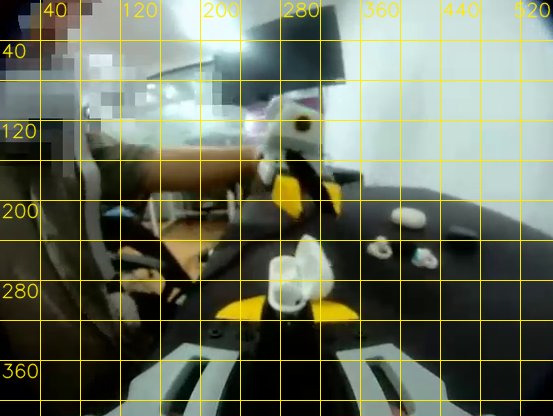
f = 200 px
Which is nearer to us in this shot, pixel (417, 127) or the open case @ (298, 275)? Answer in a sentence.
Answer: From the camera's viewpoint, the closer of pixel (417, 127) and the open case @ (298, 275) is the open case @ (298, 275).
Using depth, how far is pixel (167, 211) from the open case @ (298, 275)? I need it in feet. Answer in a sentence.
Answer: The 3D distance between pixel (167, 211) and the open case @ (298, 275) comes to 10.8 feet.
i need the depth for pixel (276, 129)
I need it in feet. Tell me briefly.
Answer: The depth of pixel (276, 129) is 0.8 feet.
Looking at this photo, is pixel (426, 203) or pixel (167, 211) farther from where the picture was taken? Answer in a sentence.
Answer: Seen from the camera, of pixel (426, 203) and pixel (167, 211) the further one is pixel (167, 211).
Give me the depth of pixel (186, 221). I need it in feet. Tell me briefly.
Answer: The distance between the lens and pixel (186, 221) is 10.0 feet.
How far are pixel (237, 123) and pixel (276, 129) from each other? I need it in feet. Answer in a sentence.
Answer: Pixel (276, 129) lies at a distance from pixel (237, 123) of about 8.7 feet.
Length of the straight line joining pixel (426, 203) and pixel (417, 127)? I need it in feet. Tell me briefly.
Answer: The 3D distance between pixel (426, 203) and pixel (417, 127) comes to 1.5 feet.
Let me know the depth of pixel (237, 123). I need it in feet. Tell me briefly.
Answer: Measured from the camera, pixel (237, 123) is 8.6 feet away.
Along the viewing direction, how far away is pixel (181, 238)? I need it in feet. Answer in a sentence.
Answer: The estimated depth of pixel (181, 238) from the camera is 7.7 feet.
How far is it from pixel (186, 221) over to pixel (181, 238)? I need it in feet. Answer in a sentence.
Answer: The real-world distance between pixel (186, 221) and pixel (181, 238) is approximately 2.6 feet.
